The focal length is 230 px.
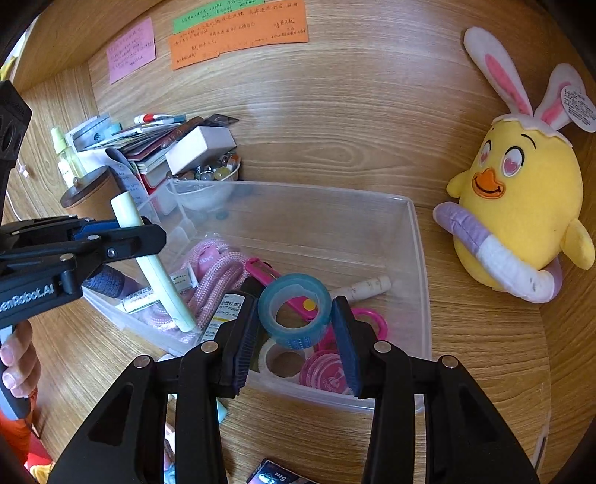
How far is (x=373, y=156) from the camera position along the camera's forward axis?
26.5 centimetres

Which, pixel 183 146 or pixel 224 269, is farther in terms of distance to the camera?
pixel 183 146

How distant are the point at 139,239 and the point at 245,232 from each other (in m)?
0.148

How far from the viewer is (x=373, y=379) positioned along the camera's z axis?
65mm

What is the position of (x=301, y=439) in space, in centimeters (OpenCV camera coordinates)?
(0.5, 13.0, 11.6)

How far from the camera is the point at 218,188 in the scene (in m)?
0.220

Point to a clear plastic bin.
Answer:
(417, 260)

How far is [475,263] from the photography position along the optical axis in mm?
157

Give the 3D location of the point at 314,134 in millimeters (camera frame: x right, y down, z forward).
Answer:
(26, -144, 268)

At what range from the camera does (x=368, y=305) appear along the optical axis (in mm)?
187

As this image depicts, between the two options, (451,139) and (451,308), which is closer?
(451,308)

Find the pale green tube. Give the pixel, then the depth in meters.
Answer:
[150,260], 0.127 meters

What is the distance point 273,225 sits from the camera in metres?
0.235

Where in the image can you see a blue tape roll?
(294, 308)

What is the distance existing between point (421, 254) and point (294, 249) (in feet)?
0.451

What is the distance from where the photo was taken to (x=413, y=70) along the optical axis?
172mm

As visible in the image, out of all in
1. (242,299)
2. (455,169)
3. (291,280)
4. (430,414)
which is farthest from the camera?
(455,169)

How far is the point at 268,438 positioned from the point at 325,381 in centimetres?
6.3

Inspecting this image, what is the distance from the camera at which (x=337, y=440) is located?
11.2cm

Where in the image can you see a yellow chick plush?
(517, 219)

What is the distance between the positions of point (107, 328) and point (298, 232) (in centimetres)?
24.1
